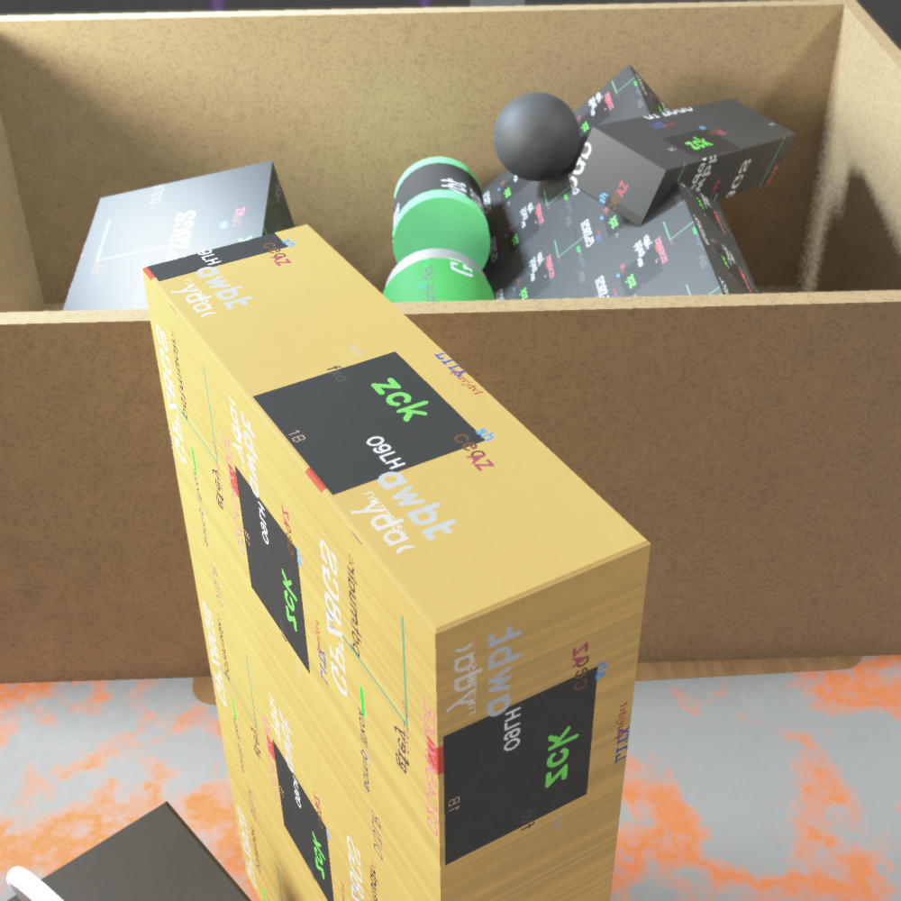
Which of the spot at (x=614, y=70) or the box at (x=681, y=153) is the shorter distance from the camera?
The box at (x=681, y=153).
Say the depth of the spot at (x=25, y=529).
0.617 metres.
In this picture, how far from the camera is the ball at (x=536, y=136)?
0.799 metres.
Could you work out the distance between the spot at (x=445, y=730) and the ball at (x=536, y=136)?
0.572 metres.
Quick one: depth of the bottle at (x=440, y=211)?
0.786 metres.
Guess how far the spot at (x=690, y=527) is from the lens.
0.632 metres.
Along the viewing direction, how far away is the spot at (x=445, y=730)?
0.291 metres.
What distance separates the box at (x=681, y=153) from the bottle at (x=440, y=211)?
0.151 metres.
